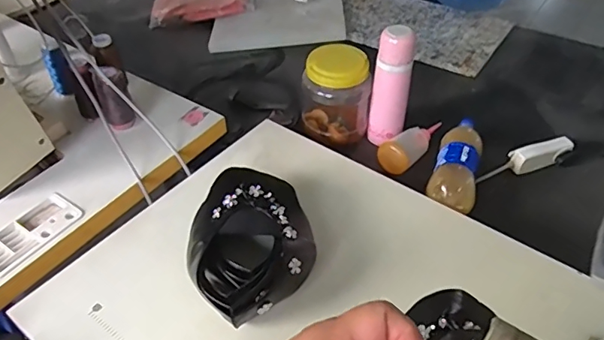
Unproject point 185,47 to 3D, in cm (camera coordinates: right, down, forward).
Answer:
(-29.3, -30.9, 126.3)

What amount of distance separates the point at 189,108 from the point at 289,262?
440 millimetres

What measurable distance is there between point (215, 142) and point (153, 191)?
15.4cm

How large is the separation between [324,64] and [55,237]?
54.3 cm

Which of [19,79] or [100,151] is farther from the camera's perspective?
[19,79]

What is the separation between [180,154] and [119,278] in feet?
0.855

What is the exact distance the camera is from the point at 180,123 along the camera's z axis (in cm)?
94.4

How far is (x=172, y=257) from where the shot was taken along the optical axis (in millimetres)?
722

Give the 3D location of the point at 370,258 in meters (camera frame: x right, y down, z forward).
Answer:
(0.099, 0.127, 0.718)

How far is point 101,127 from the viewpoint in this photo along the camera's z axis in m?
0.891

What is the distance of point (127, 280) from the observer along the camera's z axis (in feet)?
2.275

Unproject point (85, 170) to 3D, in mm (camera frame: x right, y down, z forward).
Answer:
(-361, 1, 829)

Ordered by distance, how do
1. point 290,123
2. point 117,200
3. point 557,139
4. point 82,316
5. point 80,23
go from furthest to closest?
point 80,23
point 290,123
point 557,139
point 117,200
point 82,316

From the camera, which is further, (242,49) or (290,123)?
(242,49)

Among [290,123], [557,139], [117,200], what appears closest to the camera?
[117,200]

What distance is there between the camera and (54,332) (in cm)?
64.6

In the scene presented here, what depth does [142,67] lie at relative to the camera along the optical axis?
116.8 cm

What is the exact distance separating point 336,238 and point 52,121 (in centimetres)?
55.6

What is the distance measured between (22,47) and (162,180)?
0.603 meters

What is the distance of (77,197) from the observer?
79.5 centimetres

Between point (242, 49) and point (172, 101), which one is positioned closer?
point (172, 101)

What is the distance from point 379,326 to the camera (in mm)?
248

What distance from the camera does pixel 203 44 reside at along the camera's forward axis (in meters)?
1.268
